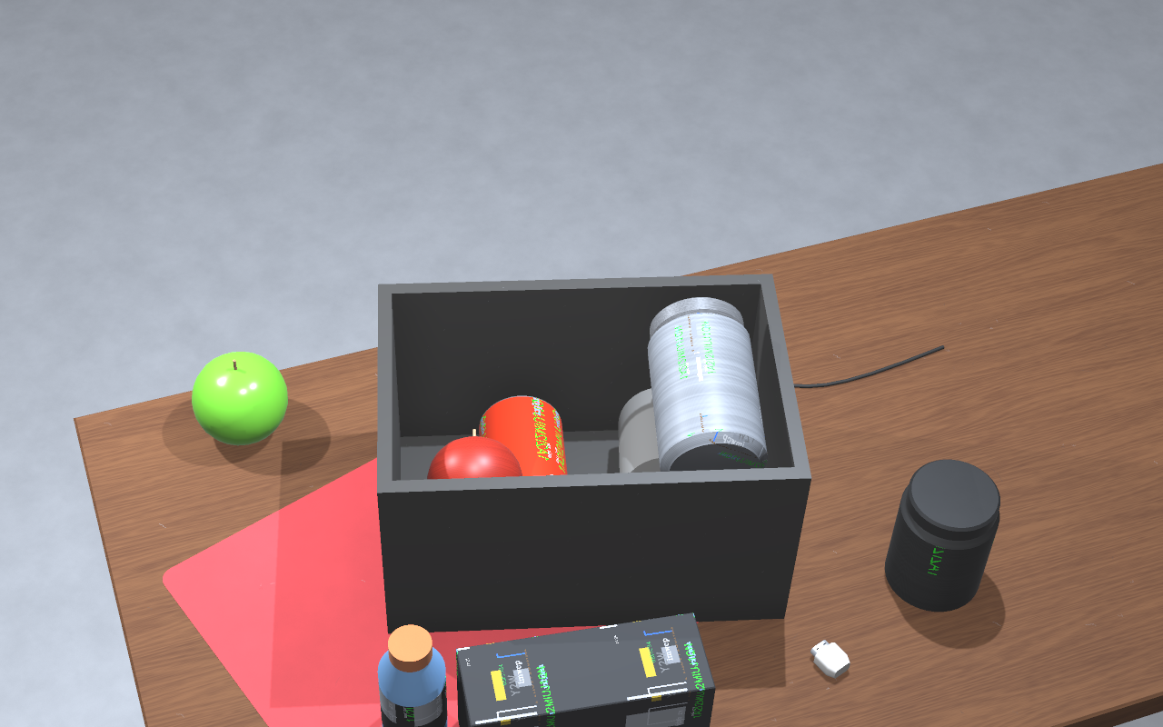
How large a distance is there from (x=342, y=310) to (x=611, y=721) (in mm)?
1375

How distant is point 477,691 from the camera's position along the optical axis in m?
1.278

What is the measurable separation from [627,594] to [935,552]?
22.8 centimetres

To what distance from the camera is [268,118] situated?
2.846 m

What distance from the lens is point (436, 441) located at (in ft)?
5.059

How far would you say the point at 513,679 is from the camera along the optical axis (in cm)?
128.6

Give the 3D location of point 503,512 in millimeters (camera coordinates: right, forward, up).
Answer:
(-54, 1319, -104)

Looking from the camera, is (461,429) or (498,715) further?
(461,429)

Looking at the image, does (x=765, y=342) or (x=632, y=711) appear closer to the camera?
(x=632, y=711)

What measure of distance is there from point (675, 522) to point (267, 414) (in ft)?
1.182

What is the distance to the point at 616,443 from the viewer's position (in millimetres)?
1547

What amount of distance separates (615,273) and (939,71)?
69.3 centimetres

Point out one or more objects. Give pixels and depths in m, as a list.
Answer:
- jar [942,535]: 1.378 m

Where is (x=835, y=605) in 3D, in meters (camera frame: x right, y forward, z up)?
(0.194, 1.449, -0.185)

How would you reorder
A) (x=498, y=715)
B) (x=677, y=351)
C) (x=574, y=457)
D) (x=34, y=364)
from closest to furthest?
(x=498, y=715)
(x=677, y=351)
(x=574, y=457)
(x=34, y=364)

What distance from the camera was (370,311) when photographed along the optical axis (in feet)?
8.480

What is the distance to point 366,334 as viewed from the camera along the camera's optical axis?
2.555m

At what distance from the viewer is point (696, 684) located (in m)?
1.287
